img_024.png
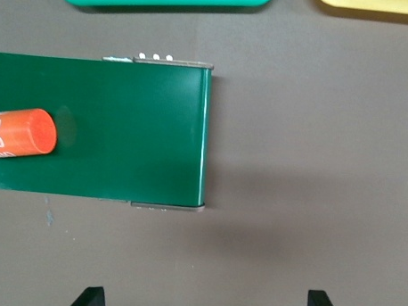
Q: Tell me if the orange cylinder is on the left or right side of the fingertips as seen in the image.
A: left
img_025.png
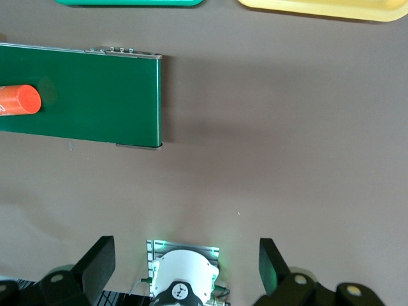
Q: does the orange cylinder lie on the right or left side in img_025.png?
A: left
